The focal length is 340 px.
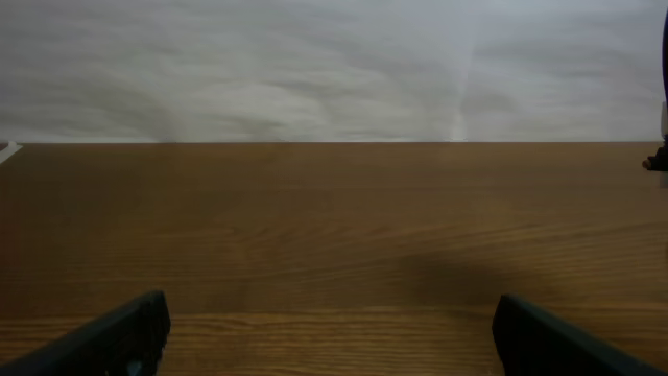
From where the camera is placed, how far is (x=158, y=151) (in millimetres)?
602

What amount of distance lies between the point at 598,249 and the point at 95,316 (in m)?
0.53

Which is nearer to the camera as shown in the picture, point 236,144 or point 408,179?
point 408,179

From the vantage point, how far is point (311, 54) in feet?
1.86

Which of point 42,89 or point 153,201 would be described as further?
point 42,89

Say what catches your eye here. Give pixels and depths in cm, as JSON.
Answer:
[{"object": "pale wall", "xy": [312, 63], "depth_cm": 57.4}]

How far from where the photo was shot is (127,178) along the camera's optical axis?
51.7cm

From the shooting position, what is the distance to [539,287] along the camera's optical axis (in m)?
0.33

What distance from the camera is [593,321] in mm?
297

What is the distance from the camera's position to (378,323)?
297 millimetres

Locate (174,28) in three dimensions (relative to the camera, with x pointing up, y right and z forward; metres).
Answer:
(0.257, -0.244, 0.540)

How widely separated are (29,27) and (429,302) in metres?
0.71

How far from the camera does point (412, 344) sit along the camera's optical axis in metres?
0.28

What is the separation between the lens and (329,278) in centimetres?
34.3

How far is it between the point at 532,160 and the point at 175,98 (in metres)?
0.64

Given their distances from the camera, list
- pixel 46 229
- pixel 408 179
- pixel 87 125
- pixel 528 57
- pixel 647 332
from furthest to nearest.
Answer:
pixel 87 125 > pixel 528 57 > pixel 408 179 > pixel 46 229 > pixel 647 332

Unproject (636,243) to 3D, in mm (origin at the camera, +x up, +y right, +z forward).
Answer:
(-64, 360, 390)

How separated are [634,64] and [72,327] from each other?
0.88m
